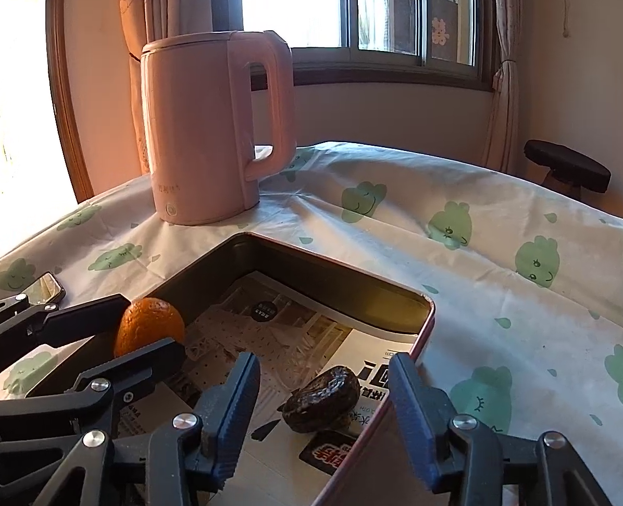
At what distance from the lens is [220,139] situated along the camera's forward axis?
1.033ft

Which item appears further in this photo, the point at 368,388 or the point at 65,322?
the point at 368,388

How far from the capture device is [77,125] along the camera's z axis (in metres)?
0.729

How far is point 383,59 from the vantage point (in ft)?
4.228

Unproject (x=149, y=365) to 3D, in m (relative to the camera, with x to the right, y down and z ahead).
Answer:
(-0.068, 0.046, 0.115)

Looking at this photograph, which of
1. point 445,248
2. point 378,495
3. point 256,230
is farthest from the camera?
point 256,230

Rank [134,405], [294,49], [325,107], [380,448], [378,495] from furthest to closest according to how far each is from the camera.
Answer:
1. [325,107]
2. [294,49]
3. [134,405]
4. [380,448]
5. [378,495]

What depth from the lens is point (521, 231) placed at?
25.1 centimetres

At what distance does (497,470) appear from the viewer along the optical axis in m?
0.050

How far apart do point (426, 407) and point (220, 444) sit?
2.29 inches

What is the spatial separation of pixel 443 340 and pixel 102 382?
0.632ft

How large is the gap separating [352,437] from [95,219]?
0.388 m

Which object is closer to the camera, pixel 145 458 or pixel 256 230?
pixel 145 458

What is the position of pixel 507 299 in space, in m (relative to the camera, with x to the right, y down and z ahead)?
(0.157, 0.035, 0.221)

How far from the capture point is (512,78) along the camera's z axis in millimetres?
1574

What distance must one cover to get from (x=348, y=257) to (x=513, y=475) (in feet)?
0.733

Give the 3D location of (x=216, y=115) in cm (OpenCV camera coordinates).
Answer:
(-9.9, -14.3, 30.0)

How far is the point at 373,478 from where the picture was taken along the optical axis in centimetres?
12.4

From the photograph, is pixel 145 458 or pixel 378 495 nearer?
pixel 145 458

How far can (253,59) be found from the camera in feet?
0.901

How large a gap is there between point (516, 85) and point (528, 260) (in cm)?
213.6

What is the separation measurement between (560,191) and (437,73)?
999 millimetres

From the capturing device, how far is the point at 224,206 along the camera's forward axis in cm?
35.2
